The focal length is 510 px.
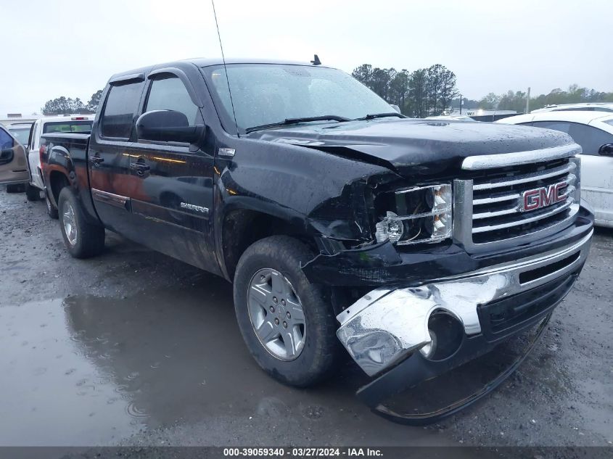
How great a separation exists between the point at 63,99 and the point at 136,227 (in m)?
27.2

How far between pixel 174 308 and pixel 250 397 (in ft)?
5.55

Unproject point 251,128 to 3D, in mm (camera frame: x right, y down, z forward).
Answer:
(-365, -668, 3402)

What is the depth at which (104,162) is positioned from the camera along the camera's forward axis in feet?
15.4

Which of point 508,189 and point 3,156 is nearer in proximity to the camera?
point 508,189

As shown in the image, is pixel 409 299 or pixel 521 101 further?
pixel 521 101

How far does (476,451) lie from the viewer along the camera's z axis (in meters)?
2.52

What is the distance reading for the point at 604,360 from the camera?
3.35 metres

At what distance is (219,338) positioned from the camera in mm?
3865

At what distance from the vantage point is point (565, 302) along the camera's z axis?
4.32 meters

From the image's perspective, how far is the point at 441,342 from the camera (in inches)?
94.1

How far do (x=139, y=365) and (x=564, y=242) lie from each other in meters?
2.78

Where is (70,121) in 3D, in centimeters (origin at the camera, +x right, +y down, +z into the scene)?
(-448, -205, 974)

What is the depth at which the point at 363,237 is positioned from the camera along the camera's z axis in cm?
242

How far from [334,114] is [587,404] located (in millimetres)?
2471

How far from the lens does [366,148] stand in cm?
255

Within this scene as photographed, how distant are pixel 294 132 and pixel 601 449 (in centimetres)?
234

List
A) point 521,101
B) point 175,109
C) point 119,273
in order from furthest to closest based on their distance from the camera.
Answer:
point 521,101, point 119,273, point 175,109

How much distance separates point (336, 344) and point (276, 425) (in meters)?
0.55

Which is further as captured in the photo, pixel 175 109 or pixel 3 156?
pixel 3 156

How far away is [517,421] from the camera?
2.72m

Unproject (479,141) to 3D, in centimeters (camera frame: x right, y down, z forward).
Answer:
(86, -44, 255)

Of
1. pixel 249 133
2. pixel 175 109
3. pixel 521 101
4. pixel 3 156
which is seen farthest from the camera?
pixel 521 101
